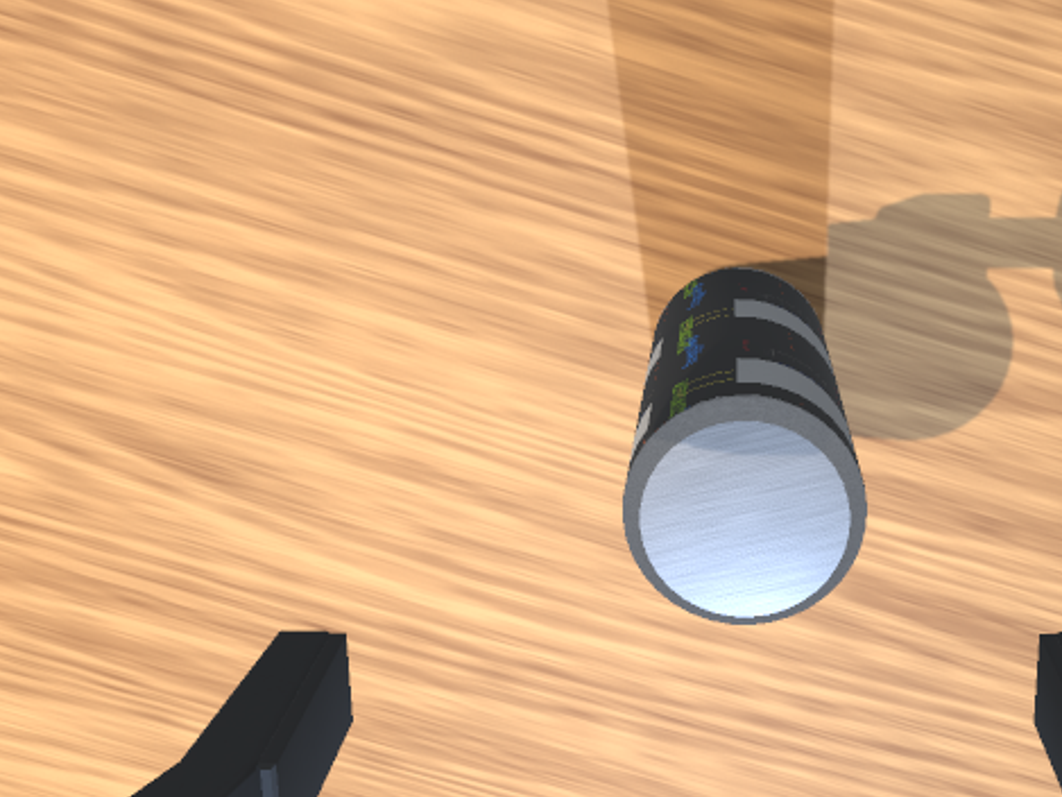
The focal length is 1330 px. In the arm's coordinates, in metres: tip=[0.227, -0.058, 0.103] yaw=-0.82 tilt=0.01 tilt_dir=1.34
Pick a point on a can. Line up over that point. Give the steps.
Can: pixel (743, 456)
Going straight down, the gripper lands at: (703, 425)
Error right in the image ≈ 0.009 m
Error up in the image ≈ -0.007 m
Image right, in the arm's axes = (cos(yaw), sin(yaw)) = (cos(-0.82), sin(-0.82)) = (0.682, -0.731)
Image up, in the arm's axes = (-sin(yaw), cos(yaw)) = (0.731, 0.682)
Move = error right · image right + error up · image up = 0.009 · (0.682, -0.731) + (-0.007) · (0.731, 0.682) = (0.001, -0.011) m
New position = tip + move = (0.227, -0.058) + (0.001, -0.011) = (0.228, -0.069) m
Length of the move = √(0.001² + (-0.011)²) = 0.011 m
Lined up to begin with (within 0.02 m)? 0.011 < 0.02, so yes
